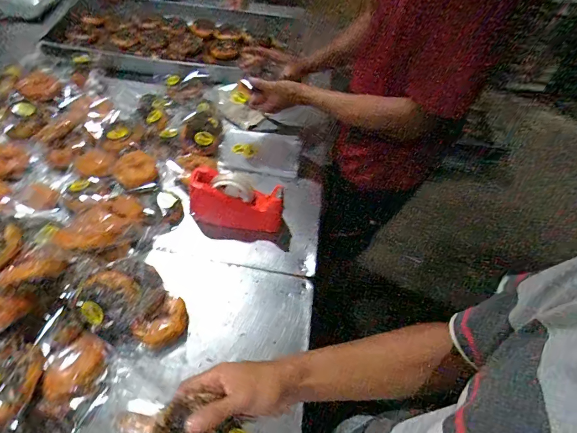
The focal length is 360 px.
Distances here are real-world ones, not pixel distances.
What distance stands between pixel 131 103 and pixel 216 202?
1.460ft

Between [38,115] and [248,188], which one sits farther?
[38,115]

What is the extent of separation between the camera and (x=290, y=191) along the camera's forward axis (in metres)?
0.868

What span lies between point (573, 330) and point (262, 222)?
0.565 meters

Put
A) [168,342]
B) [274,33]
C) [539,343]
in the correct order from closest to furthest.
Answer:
[539,343]
[168,342]
[274,33]

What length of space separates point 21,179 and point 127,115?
11.42 inches

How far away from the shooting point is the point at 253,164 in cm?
90.0

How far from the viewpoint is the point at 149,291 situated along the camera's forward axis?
620mm

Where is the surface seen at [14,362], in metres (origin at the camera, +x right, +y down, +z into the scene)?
(-0.390, 0.208, 0.481)

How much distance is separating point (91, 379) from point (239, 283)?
0.302m

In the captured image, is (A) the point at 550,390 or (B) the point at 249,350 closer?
(A) the point at 550,390

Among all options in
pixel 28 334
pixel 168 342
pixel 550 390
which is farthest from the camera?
pixel 168 342

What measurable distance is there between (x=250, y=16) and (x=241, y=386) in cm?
122.3

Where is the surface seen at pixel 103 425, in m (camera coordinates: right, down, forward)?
(-0.291, 0.328, 0.543)

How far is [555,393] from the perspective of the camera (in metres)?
0.231

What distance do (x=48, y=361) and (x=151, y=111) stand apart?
2.108ft

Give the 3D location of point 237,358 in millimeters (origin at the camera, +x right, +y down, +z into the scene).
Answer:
(-90, 245, 621)

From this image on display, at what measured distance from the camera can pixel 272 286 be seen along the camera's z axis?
730 mm

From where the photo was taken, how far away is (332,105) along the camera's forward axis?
793 mm

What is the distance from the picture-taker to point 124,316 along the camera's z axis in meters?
0.588

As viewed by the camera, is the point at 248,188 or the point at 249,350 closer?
the point at 249,350

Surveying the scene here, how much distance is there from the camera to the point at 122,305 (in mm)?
586

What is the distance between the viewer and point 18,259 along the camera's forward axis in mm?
563
